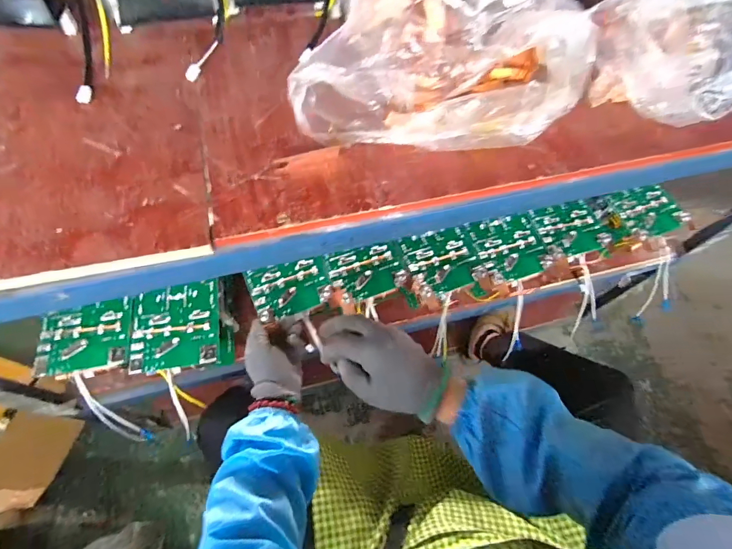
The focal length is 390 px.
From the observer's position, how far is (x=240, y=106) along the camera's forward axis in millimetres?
444

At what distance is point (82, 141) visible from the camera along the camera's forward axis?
0.409 meters

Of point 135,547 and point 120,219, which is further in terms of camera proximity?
point 135,547

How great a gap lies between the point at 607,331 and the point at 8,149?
1528 mm

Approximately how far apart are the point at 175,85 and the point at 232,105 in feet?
0.253

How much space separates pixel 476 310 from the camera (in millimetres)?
804

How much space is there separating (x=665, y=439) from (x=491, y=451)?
4.085ft

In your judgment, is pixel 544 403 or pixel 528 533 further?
pixel 528 533

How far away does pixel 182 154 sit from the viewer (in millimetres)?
413

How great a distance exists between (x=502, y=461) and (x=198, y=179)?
41.1 cm

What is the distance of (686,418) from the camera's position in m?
1.224

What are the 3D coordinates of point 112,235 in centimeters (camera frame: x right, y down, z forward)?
(-23.7, -3.6, 36.6)

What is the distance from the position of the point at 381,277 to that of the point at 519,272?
0.237 m

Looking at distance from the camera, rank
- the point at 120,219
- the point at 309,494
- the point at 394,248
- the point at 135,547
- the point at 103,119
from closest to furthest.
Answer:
1. the point at 120,219
2. the point at 103,119
3. the point at 309,494
4. the point at 394,248
5. the point at 135,547

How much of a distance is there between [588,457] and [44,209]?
563 mm

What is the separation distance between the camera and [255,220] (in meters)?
0.381

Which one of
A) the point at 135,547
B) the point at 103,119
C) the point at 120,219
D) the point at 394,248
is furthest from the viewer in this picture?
the point at 135,547

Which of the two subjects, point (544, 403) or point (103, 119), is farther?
point (103, 119)

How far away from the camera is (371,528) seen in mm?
522

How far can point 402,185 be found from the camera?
410mm

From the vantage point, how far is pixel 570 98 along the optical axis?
408mm

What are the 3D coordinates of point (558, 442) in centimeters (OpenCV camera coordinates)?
(18.3, 16.0, 37.3)

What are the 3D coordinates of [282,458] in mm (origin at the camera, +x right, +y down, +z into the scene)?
(-99, 219, 468)
